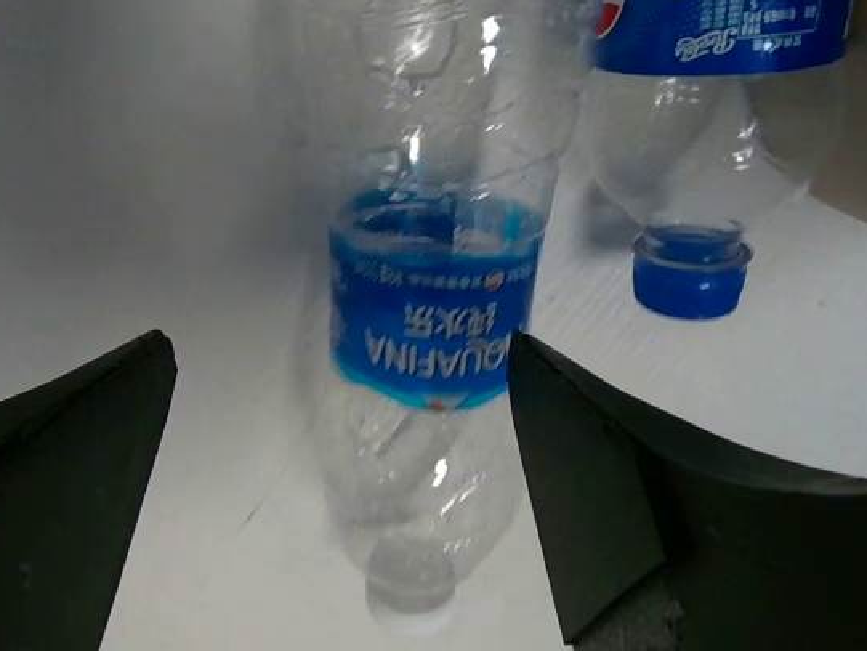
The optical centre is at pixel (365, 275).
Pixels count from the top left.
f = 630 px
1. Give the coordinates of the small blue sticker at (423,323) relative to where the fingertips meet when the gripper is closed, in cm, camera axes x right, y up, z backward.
(2.0, 0.5, -0.1)
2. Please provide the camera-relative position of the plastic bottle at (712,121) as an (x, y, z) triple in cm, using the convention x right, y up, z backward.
(11.1, 5.0, -19.9)
